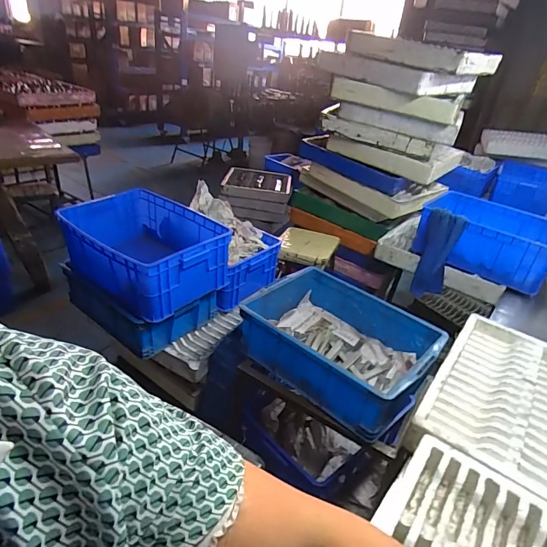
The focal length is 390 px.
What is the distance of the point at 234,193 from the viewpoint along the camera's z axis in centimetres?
292.0

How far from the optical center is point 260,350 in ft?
3.673

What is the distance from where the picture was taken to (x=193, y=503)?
0.222 metres

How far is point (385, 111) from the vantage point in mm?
1700

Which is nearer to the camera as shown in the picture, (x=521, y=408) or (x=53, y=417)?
(x=53, y=417)

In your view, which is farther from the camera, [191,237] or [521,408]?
[191,237]

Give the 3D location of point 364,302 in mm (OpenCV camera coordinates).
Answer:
(284, 89, 1214)

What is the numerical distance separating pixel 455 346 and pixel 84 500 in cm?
102.7

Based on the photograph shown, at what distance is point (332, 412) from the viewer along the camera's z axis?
99.7 cm

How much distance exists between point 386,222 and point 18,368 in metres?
1.876

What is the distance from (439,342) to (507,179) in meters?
1.829

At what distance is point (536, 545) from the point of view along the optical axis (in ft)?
2.119

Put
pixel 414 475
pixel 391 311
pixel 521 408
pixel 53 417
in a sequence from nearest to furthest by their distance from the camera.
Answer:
pixel 53 417, pixel 414 475, pixel 521 408, pixel 391 311

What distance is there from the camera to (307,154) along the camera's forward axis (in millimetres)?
2011

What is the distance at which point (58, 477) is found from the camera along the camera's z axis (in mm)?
177

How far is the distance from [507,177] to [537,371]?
5.869ft

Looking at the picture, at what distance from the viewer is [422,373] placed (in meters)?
0.927

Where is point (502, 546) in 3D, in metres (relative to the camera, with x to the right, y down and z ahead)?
(0.392, 0.469, 0.672)

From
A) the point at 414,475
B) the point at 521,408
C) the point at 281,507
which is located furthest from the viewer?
the point at 521,408

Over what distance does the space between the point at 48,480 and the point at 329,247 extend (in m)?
1.639

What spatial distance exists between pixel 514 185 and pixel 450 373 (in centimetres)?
182.5

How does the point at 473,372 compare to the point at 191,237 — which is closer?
the point at 473,372

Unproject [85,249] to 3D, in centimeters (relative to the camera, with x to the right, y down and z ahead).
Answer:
(-57.6, -7.4, 120.0)
